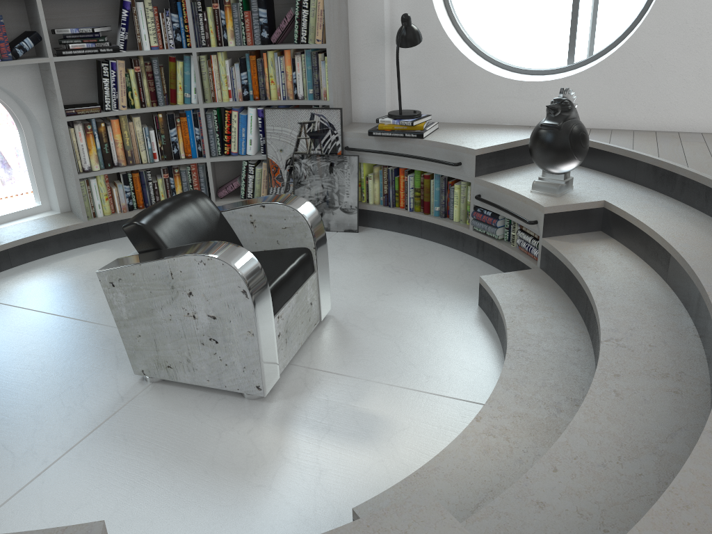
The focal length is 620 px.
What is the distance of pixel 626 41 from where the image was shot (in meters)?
3.87

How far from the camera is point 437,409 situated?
2504 millimetres

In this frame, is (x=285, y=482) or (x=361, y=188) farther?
(x=361, y=188)

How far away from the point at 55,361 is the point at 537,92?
3347mm

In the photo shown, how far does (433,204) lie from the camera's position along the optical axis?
13.7 ft

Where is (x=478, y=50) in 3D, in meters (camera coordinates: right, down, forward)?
(0.89, -1.44, 4.48)

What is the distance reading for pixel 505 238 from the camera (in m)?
3.70

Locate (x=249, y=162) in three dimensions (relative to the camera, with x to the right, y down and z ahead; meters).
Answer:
(-0.79, -0.64, 4.61)

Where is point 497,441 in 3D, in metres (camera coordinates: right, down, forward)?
(0.47, 0.64, 2.05)

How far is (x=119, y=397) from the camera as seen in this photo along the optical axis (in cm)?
266

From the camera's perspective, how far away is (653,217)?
9.82 feet

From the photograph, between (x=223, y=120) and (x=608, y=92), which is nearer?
(x=608, y=92)

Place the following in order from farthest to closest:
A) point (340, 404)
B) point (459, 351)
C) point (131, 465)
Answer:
point (459, 351) → point (340, 404) → point (131, 465)

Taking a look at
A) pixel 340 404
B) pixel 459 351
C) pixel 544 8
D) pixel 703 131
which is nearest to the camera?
pixel 340 404

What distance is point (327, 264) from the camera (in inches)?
125

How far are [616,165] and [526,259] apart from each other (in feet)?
2.70

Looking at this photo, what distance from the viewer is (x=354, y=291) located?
3.54 m

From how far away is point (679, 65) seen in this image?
3.80m

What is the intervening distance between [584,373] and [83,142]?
11.4 feet

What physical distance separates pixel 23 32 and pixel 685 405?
4301mm

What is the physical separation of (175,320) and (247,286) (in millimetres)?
408

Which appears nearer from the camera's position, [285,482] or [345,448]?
[285,482]

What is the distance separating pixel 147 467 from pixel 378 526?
4.13 ft
